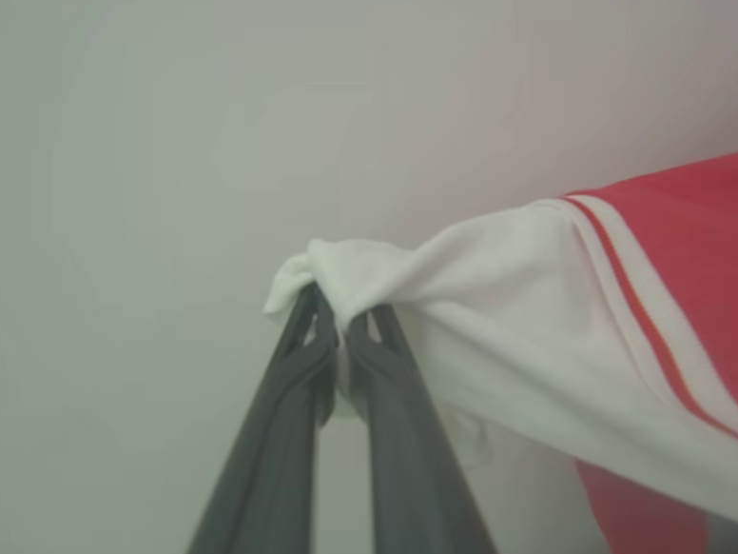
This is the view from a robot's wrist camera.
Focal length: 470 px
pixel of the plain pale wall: x=44, y=158
